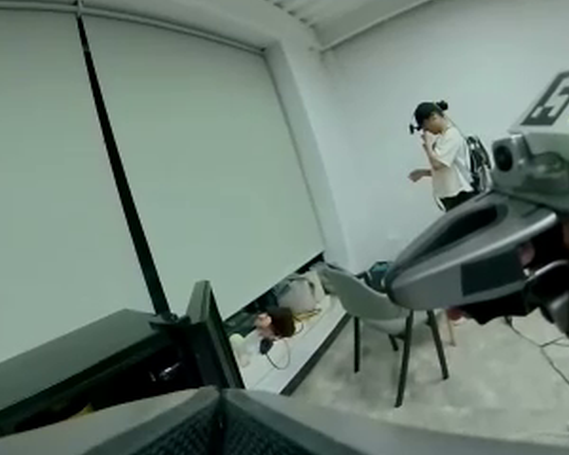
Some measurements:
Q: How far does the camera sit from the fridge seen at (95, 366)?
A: 372 millimeters
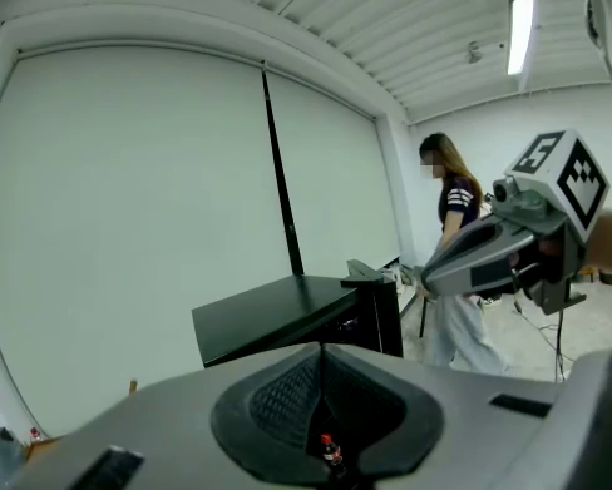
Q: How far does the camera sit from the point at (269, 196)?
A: 1262 millimeters
